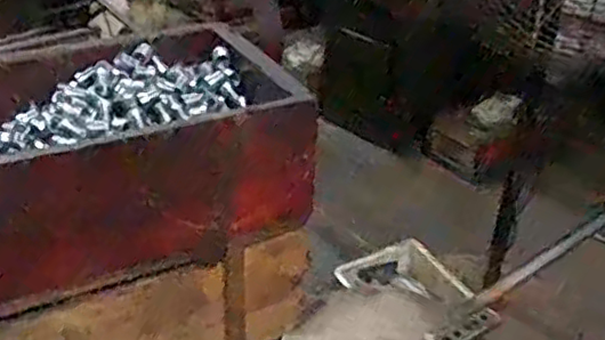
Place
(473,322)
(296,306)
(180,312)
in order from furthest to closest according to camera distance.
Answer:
(296,306), (180,312), (473,322)

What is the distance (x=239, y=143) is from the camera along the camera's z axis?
0.655 m

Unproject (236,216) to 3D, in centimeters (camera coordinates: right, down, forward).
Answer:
(-6.6, 4.7, 70.3)

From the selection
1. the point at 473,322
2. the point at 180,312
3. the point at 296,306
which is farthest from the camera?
the point at 296,306

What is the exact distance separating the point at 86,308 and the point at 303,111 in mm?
286

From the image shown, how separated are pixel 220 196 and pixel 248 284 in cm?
12.4

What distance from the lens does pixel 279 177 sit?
69.6cm

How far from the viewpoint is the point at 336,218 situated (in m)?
1.025

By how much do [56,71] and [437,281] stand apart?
535 mm

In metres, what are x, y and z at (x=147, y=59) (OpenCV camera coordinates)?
(-0.177, -0.126, 0.794)

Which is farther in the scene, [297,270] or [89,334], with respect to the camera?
[297,270]

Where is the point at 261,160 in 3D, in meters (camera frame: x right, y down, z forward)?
(-0.039, -0.009, 0.675)

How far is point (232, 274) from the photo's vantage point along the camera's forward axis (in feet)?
2.422

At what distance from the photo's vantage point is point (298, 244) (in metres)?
0.770

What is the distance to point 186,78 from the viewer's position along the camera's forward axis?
0.790m

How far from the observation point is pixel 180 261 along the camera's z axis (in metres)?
0.698

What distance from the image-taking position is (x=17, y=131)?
28.16 inches

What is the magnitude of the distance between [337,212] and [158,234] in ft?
1.297

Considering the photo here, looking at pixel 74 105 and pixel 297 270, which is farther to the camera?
pixel 297 270

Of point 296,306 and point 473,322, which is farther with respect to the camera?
point 296,306

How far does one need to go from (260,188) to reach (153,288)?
149 mm

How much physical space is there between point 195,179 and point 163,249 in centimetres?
8.1

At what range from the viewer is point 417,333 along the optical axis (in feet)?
2.163
